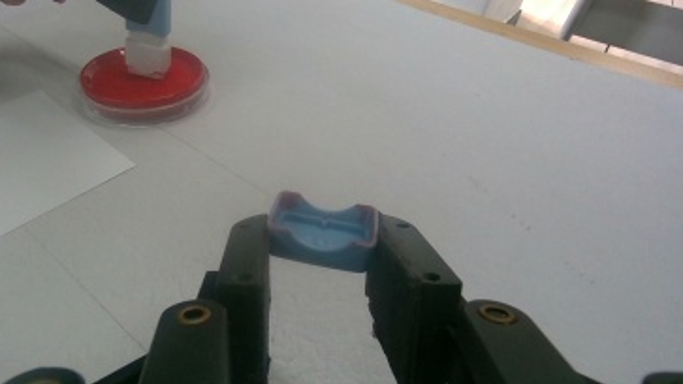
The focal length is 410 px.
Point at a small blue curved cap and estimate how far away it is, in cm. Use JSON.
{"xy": [322, 230], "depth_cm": 8.2}
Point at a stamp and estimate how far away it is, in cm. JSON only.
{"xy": [149, 38], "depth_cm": 23.3}
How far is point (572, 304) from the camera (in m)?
0.172
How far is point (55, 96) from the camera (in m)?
0.256
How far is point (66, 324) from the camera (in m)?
0.152
